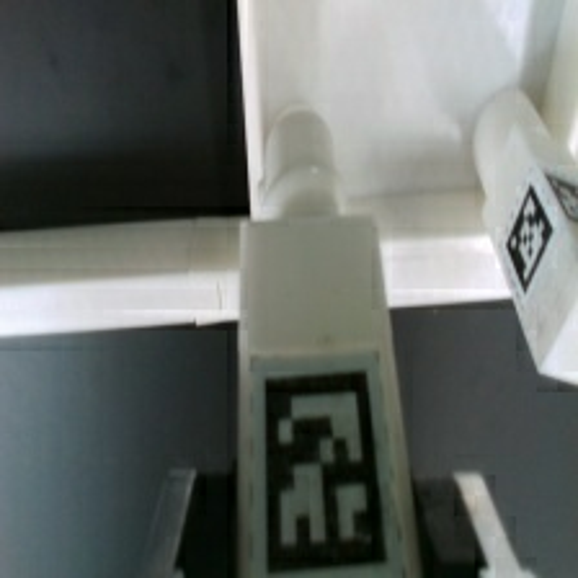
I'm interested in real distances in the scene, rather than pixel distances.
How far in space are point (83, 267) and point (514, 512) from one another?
37.2 centimetres

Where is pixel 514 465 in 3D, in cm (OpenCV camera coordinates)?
(18.9, 8.7, 34.8)

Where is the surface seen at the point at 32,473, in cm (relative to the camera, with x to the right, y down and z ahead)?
(-21.1, 8.6, 33.0)

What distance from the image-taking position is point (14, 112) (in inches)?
8.59

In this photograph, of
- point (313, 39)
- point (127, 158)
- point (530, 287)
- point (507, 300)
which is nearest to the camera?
point (530, 287)

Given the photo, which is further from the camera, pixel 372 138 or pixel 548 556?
pixel 548 556

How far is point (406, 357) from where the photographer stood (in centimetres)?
29.7

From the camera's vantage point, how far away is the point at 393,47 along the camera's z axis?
0.687ft

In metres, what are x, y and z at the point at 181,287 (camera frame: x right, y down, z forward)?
(-0.061, 0.001, 0.225)

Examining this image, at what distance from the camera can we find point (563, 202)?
0.17m

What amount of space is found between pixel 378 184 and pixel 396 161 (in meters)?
0.01

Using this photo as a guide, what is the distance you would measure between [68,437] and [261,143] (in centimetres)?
22.2

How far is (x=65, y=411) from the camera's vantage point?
0.30 m

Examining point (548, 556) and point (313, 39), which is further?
point (548, 556)

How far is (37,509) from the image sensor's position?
348 mm

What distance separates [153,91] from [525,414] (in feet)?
0.99

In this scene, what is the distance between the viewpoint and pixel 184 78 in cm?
21.4

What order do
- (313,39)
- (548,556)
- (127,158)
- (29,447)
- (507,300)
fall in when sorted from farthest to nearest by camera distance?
(548,556), (29,447), (507,300), (127,158), (313,39)

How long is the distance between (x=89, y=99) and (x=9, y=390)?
15.9 cm

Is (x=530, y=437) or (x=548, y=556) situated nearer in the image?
(x=530, y=437)

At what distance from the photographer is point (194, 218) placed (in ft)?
0.80

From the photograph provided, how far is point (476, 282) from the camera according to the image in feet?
0.77

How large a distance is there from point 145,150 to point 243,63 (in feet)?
0.25
